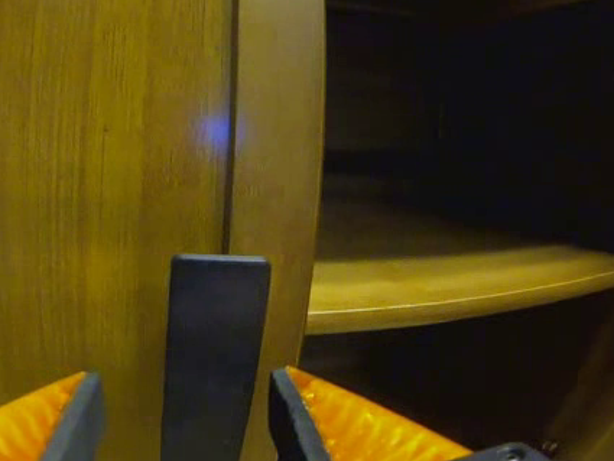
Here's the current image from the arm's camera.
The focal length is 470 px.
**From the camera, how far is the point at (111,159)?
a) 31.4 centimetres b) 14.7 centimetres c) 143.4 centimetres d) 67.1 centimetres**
b

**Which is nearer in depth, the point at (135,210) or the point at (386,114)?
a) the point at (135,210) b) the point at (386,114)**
a

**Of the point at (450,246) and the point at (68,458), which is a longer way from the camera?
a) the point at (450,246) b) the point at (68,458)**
a

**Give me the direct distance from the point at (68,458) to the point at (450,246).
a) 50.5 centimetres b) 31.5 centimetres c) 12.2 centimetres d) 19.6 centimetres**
b

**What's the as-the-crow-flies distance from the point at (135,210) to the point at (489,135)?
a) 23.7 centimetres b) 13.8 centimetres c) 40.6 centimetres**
c

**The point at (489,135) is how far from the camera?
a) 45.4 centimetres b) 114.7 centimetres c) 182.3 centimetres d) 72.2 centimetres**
a

